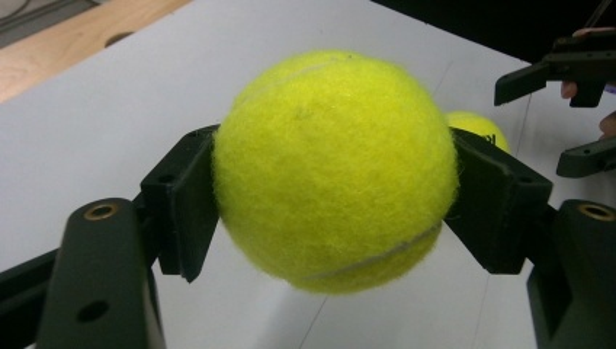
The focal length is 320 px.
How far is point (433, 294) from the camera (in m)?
0.21
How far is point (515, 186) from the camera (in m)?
0.07
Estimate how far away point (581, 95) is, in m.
0.25
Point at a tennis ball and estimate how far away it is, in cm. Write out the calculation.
Pixel: (469, 121)
Endpoints: (449, 113), (504, 138)
Apparent size = √((504 - 449)² + (138 - 113)²) = 60 px
Real size ≈ 4.0 cm
Depth = focal length × real size / apparent size = 320 × 4.0 / 60 = 21.3 cm
